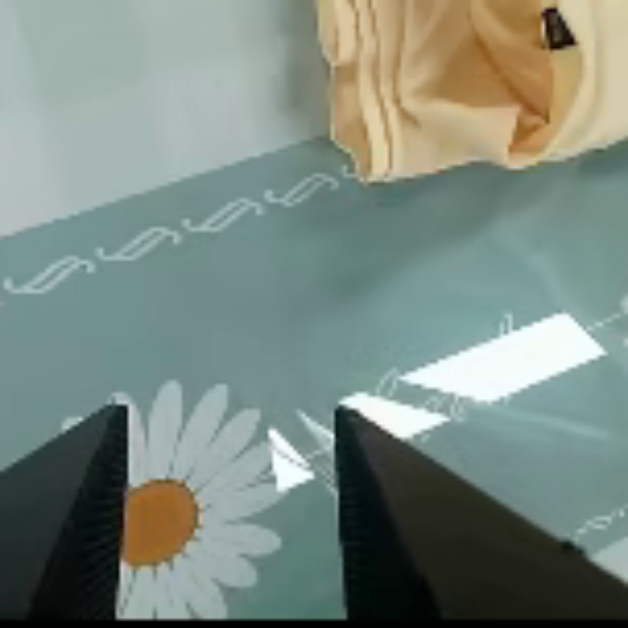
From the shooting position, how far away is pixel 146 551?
0.392m

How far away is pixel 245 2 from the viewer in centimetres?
34.8

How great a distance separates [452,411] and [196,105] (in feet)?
0.624

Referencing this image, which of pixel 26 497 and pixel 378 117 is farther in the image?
pixel 378 117

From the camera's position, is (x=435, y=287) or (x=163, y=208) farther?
(x=435, y=287)

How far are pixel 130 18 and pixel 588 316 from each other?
0.877ft

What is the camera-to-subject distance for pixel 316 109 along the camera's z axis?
14.78 inches

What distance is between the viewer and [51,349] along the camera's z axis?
0.348 meters

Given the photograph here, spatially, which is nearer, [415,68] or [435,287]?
[415,68]

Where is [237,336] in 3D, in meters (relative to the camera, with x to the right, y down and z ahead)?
(-0.030, 0.009, 0.386)

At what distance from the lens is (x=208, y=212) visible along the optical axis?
365 millimetres

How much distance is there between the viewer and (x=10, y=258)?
13.04 inches

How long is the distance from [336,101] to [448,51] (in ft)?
0.145

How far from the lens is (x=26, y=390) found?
0.347m

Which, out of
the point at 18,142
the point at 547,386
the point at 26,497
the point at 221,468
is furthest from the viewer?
the point at 547,386

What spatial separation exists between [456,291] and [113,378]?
0.519ft

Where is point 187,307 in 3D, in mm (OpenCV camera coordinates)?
(-47, -2, 372)

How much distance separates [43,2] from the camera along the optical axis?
312 mm

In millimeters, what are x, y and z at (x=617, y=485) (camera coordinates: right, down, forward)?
(157, 89, 529)

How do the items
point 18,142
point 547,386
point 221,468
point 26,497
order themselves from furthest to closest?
point 547,386
point 221,468
point 18,142
point 26,497

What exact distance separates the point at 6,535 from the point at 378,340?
0.349 m

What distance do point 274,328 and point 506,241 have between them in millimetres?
118

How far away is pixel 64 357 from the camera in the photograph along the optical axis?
351 mm
